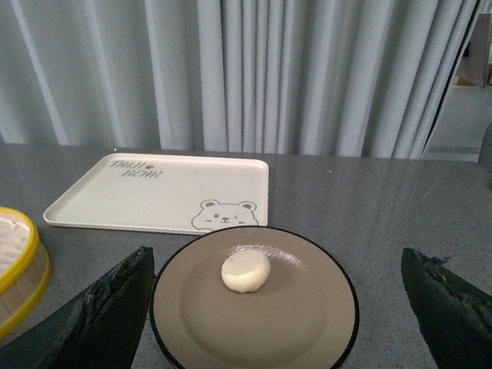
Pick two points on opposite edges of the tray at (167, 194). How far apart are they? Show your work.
Actual size ~ 37.7 cm
Edges: (69, 188), (268, 199)
Size in pixels = sqrt((268 - 69)**2 + (199 - 188)**2) = 199 px
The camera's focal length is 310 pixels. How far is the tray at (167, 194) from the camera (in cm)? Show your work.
Depth = focal length * actual size / size in pixels = 310 * 37.7 / 199 = 58.7 cm
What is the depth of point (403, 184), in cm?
64.1
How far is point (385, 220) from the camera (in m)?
0.53
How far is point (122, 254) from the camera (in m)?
0.44
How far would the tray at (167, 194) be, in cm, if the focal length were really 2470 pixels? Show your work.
Depth = focal length * actual size / size in pixels = 2470 * 37.7 / 199 = 467.9 cm
